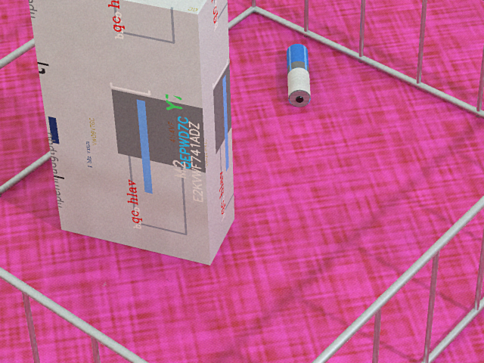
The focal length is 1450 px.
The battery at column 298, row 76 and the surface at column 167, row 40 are 8.7 in apart.
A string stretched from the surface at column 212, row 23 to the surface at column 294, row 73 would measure 8.2 in.
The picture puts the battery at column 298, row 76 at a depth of 36.9 in.
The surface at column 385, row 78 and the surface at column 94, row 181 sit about 9.3 in from each other.
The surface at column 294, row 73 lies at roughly 37.0 in from the camera.
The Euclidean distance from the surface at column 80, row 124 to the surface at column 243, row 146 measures 5.8 in.
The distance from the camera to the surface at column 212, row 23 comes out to 29.0 in.
